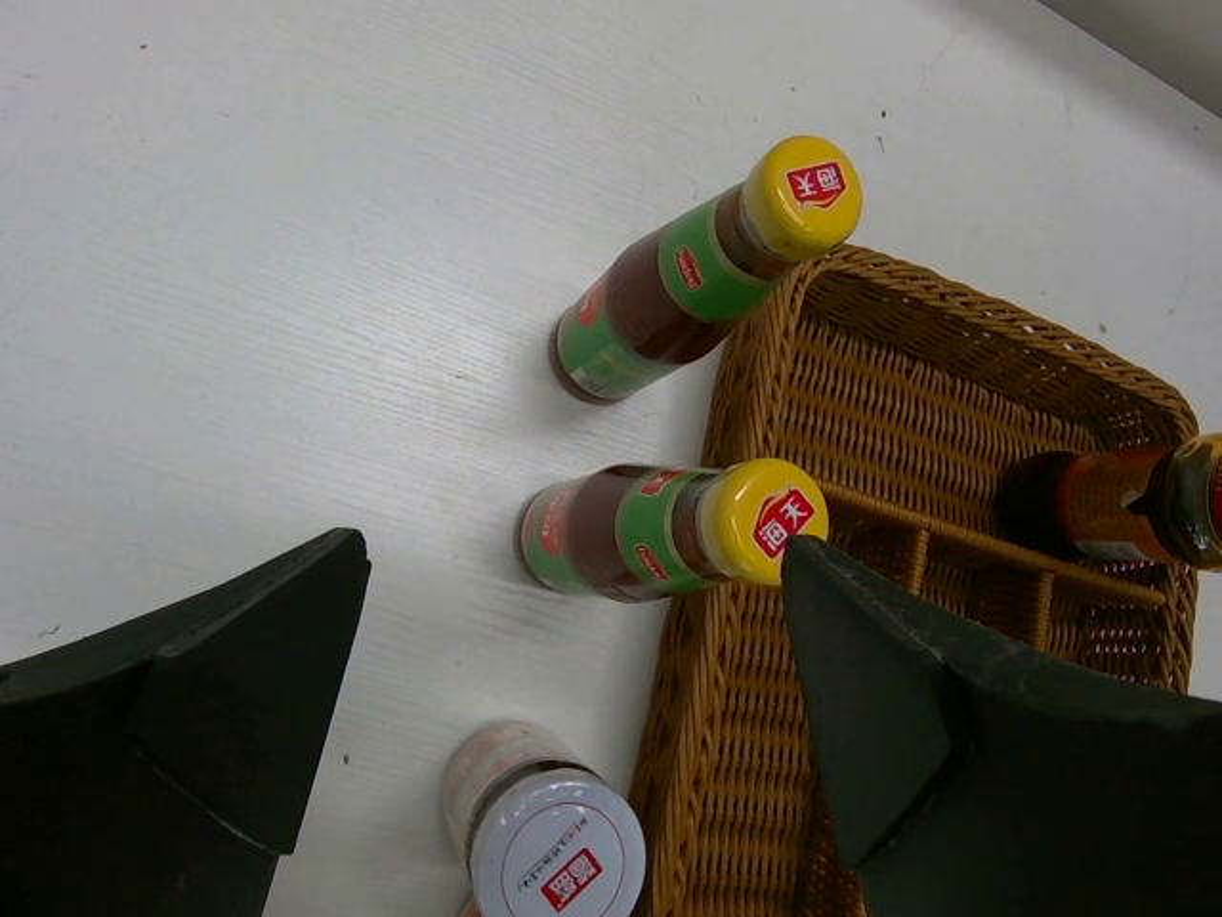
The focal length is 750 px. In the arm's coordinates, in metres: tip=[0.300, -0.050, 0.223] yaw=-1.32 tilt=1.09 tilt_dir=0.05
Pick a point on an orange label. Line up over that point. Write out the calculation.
Orange label: at (1100, 486)
Where the gripper would land: (422, 572)
Gap right in the picture ≈ 0.332 m
Gap up in the picture ≈ 0.045 m
Picture right, in the arm's axes = (cos(yaw), sin(yaw)) = (cos(-1.32), sin(-1.32)) = (0.248, -0.969)
Picture up, in the arm's axes = (-sin(yaw), cos(yaw)) = (0.969, 0.248)
Move = gap right * picture right + gap up * picture up = 0.332 * (0.248, -0.969) + 0.045 * (0.969, 0.248) = (0.126, -0.311) m
Target = tip + move = (0.300, -0.050) + (0.126, -0.311) = (0.426, -0.361) m
Distance to move = sqrt(0.126^2 + (-0.311)^2) = 0.336 m
Lined up to begin with (within 0.02 m)? 0.336 >= 0.02, so no
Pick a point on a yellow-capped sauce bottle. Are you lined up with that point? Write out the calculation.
Yellow-capped sauce bottle: at (701, 272)
Where the gripper would land: (422, 572)
Gap right in the picture ≈ 0.065 m
Gap up in the picture ≈ 0.094 m
Picture right, in the arm's axes = (cos(yaw), sin(yaw)) = (cos(-1.32), sin(-1.32)) = (0.248, -0.969)
Picture up, in the arm's axes = (-sin(yaw), cos(yaw)) = (0.969, 0.248)
Move = gap right * picture right + gap up * picture up = 0.065 * (0.248, -0.969) + 0.094 * (0.969, 0.248) = (0.107, -0.040) m
Target = tip + move = (0.300, -0.050) + (0.107, -0.040) = (0.407, -0.090) m
Distance to move = sqrt(0.107^2 + (-0.040)^2) = 0.114 m
Lined up (within 0.02 m)? 0.114 >= 0.02, so no
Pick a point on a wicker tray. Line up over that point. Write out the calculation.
Wicker tray: at (884, 377)
Where the gripper would land: (422, 572)
Gap right in the picture ≈ 0.256 m
Gap up in the picture ≈ 0.114 m
Picture right, in the arm's axes = (cos(yaw), sin(yaw)) = (cos(-1.32), sin(-1.32)) = (0.248, -0.969)
Picture up, in the arm's axes = (-sin(yaw), cos(yaw)) = (0.969, 0.248)
Move = gap right * picture right + gap up * picture up = 0.256 * (0.248, -0.969) + 0.114 * (0.969, 0.248) = (0.174, -0.220) m
Target = tip + move = (0.300, -0.050) + (0.174, -0.220) = (0.474, -0.270) m
Distance to move = sqrt(0.174^2 + (-0.220)^2) = 0.280 m
Lined up to begin with (within 0.02 m)? 0.280 >= 0.02, so no
